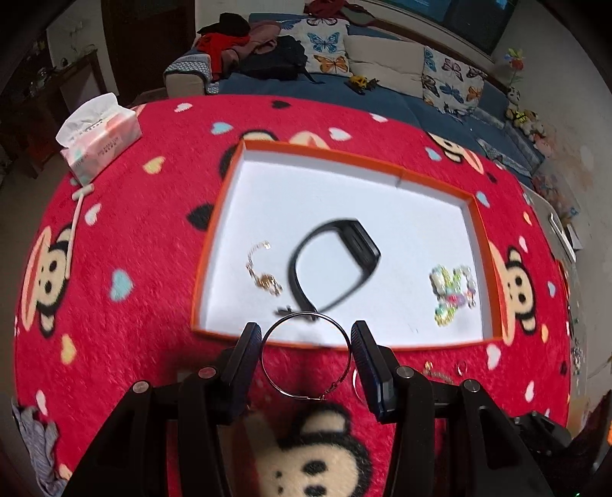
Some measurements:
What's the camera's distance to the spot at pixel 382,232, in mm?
Roughly 232 mm from the viewpoint.
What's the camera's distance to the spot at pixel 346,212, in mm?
Roughly 234 mm from the viewpoint.
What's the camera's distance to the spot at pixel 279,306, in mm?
Roughly 189 mm from the viewpoint.
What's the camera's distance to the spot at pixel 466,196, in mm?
Roughly 253 mm from the viewpoint.
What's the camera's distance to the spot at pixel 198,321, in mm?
Roughly 155 mm from the viewpoint.
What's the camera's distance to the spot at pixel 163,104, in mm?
Roughly 290 mm from the viewpoint.
